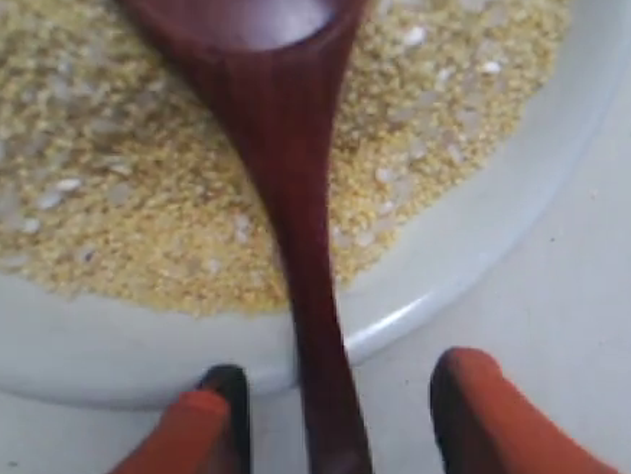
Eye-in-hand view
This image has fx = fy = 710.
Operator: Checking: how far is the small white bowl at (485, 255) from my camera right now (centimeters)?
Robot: around 13.1 centimeters
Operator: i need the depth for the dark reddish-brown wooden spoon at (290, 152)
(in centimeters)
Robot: around 10.9 centimeters
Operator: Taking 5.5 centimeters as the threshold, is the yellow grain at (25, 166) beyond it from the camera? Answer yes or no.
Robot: yes
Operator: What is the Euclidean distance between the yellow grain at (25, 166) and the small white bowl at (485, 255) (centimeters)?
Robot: around 7.9 centimeters
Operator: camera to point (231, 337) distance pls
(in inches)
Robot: around 4.8 inches
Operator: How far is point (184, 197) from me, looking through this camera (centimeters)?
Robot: around 11.9 centimeters
